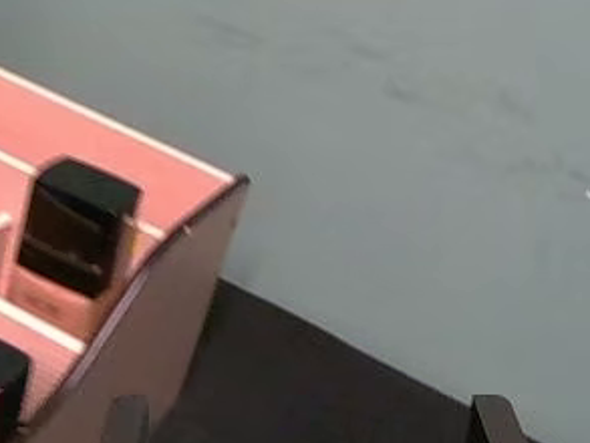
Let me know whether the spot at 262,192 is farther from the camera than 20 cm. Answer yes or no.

Yes

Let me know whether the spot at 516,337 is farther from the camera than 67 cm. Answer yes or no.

No

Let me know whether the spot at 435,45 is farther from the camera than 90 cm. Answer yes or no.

No

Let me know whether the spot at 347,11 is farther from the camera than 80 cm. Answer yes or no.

No

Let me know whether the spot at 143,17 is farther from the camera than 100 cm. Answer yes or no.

No

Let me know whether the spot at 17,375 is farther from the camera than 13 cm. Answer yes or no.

Yes

